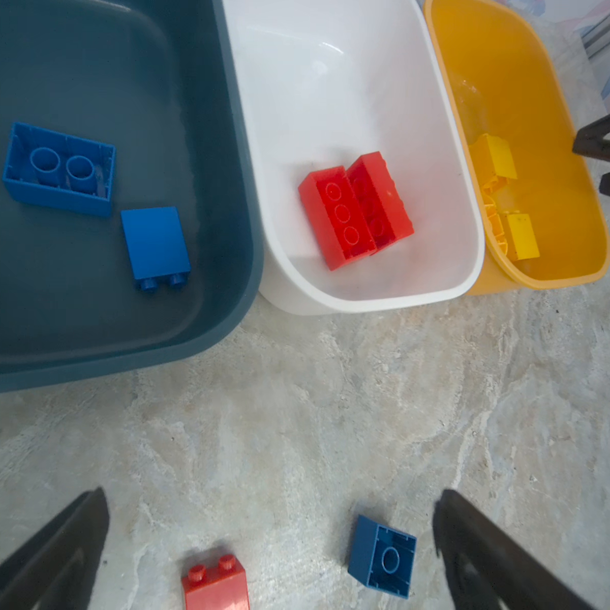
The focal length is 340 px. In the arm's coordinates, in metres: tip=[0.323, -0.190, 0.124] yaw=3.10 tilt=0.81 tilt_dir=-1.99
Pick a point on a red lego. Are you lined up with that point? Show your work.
Red lego: pixel (214, 587)
Going straight down, the gripper lands at: (195, 461)
Gap right in the image ≈ 0.010 m
Gap up in the image ≈ -0.055 m
Image right, in the arm's axes = (cos(yaw), sin(yaw)) = (cos(3.10), sin(3.10)) = (-0.999, 0.042)
Image up, in the arm's axes = (-sin(yaw), cos(yaw)) = (-0.042, -0.999)
Move = gap right · image right + gap up · image up = 0.010 · (-0.999, 0.042) + (-0.055) · (-0.042, -0.999) = (-0.008, 0.055) m
Target = tip + move = (0.323, -0.190) + (-0.008, 0.055) = (0.315, -0.135) m
Length of the move = √((-0.008)² + 0.055²) = 0.056 m
Lined up (within 0.02 m)? 0.056 ≥ 0.02, so no
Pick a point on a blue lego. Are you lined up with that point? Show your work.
Blue lego: pixel (59, 170)
Going straight down, the gripper lands at: (195, 461)
Gap right in the image ≈ -0.083 m
Gap up in the image ≈ 0.138 m
Image right, in the arm's axes = (cos(yaw), sin(yaw)) = (cos(3.10), sin(3.10)) = (-0.999, 0.042)
Image up, in the arm's axes = (-sin(yaw), cos(yaw)) = (-0.042, -0.999)
Move = gap right · image right + gap up · image up = -0.083 · (-0.999, 0.042) + 0.138 · (-0.042, -0.999) = (0.077, -0.141) m
Target = tip + move = (0.323, -0.190) + (0.077, -0.141) = (0.400, -0.331) m
Length of the move = √(0.077² + (-0.141)²) = 0.161 m
Lined up (within 0.02 m)? 0.161 ≥ 0.02, so no
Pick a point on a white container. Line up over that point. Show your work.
White container: pixel (340, 81)
Going straight down, the gripper lands at: (195, 461)
Gap right in the image ≈ 0.106 m
Gap up in the image ≈ 0.284 m
Image right, in the arm's axes = (cos(yaw), sin(yaw)) = (cos(3.10), sin(3.10)) = (-0.999, 0.042)
Image up, in the arm's axes = (-sin(yaw), cos(yaw)) = (-0.042, -0.999)
Move = gap right · image right + gap up · image up = 0.106 · (-0.999, 0.042) + 0.284 · (-0.042, -0.999) = (-0.118, -0.279) m
Target = tip + move = (0.323, -0.190) + (-0.118, -0.279) = (0.205, -0.469) m
Length of the move = √((-0.118)² + (-0.279)²) = 0.303 m
Lined up to begin with (within 0.02 m)? 0.303 ≥ 0.02, so no
